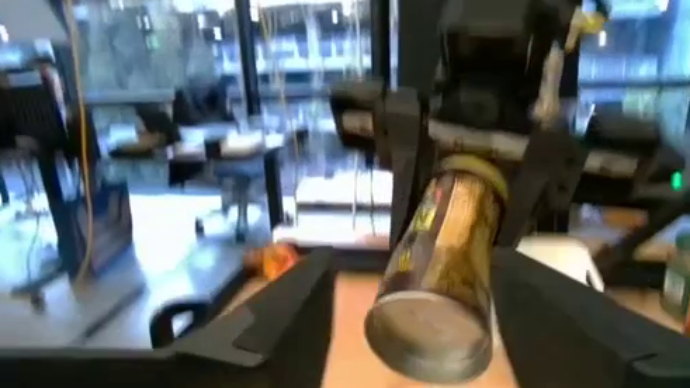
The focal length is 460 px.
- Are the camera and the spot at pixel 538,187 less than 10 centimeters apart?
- No.
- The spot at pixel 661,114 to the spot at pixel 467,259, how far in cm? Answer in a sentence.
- The spot at pixel 661,114 and the spot at pixel 467,259 sit about 360.0 centimeters from each other.
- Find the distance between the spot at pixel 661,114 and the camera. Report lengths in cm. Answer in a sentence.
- The spot at pixel 661,114 lies at roughly 302.4 centimeters from the camera.
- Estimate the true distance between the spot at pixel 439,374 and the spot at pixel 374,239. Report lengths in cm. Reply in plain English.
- Straight-line distance, the spot at pixel 439,374 to the spot at pixel 374,239: 61.5 centimeters.
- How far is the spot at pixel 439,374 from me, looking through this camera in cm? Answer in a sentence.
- Seen from the camera, the spot at pixel 439,374 lies at a depth of 16.8 centimeters.
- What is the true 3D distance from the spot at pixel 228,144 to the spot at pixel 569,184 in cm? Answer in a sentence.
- The spot at pixel 569,184 lies at a distance from the spot at pixel 228,144 of about 187.2 centimeters.
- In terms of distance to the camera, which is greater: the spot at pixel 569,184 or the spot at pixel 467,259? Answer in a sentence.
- Measured from the camera, the farther of the spot at pixel 569,184 and the spot at pixel 467,259 is the spot at pixel 569,184.
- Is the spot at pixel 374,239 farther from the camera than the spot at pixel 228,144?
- No.
